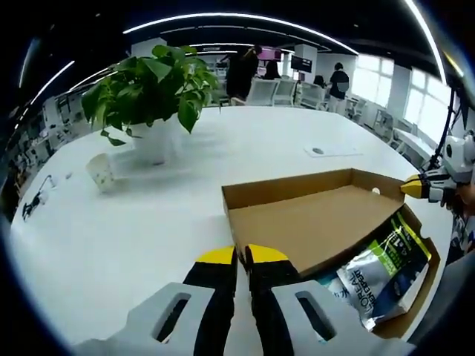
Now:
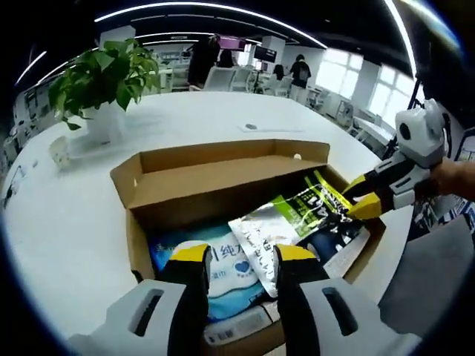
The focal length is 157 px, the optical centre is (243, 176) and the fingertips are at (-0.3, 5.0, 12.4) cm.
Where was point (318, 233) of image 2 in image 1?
[401, 271]
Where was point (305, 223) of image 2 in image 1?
[393, 264]
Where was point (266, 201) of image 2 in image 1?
[365, 246]
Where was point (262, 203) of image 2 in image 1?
[362, 249]
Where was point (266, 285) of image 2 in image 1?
[364, 320]
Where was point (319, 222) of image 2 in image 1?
[401, 261]
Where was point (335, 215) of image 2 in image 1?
[411, 253]
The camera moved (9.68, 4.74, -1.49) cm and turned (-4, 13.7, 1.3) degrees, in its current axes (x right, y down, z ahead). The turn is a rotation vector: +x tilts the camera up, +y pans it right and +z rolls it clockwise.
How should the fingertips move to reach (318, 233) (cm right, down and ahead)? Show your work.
Match in image 1: (401, 271)
Lens distortion: too large to triangulate
Depth by eye ≈ 16.4 cm
Right of the camera ≈ 9.1 cm
Down from the camera ≈ 6.8 cm
From the fingertips = (right, down, depth) − fingertips = (9.1, 6.8, 16.4) − (-0.3, 5.0, 12.4) = (9.4, 1.8, 4.0) cm
Is that point where the fingertips would close? no
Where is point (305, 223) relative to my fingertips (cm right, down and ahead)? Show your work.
Match in image 1: (393, 264)
Lens distortion: too large to triangulate
Depth by eye ≈ 17.5 cm
Right of the camera ≈ 7.6 cm
Down from the camera ≈ 5.8 cm
From the fingertips = (right, down, depth) − fingertips = (7.6, 5.8, 17.5) − (-0.3, 5.0, 12.4) = (7.9, 0.8, 5.1) cm
Is that point where the fingertips would close? no
